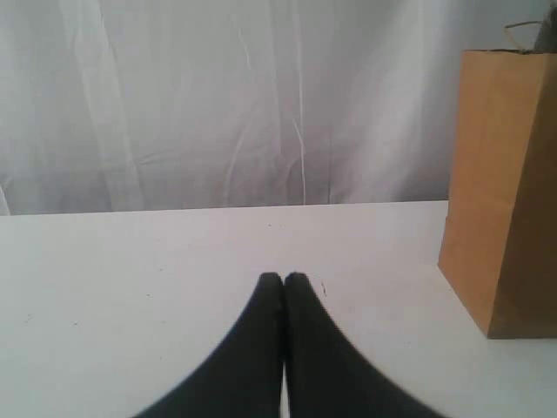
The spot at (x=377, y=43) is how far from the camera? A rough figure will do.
Somewhere near 73 centimeters.
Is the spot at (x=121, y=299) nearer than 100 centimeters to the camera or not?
yes
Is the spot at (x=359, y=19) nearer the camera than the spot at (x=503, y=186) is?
no
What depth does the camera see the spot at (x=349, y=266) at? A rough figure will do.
Somewhere near 56 centimeters.
